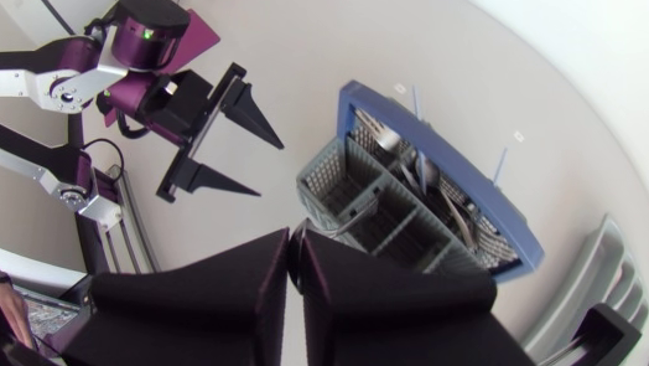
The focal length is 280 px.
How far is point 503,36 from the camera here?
0.491 m

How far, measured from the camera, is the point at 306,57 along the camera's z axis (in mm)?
507

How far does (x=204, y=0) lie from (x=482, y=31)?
0.758 m

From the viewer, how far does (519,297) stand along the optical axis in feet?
1.045

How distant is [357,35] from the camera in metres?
0.519

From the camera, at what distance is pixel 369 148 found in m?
0.321

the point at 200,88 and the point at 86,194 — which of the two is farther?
the point at 86,194

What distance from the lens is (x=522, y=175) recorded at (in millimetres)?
383

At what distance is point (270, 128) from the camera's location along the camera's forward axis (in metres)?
0.299

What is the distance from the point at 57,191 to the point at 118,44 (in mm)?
265

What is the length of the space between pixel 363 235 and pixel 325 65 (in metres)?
0.318

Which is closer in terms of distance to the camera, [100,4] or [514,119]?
[514,119]

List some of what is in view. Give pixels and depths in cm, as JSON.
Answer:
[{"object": "basket", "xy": [409, 201], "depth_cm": 28.3}]

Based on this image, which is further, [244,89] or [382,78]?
[382,78]

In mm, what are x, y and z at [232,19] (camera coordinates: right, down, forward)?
(-224, -407, 589)

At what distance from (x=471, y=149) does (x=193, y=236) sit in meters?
0.460

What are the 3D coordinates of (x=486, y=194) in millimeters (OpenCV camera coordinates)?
(108, 9, 167)

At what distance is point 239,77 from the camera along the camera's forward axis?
28.4 cm
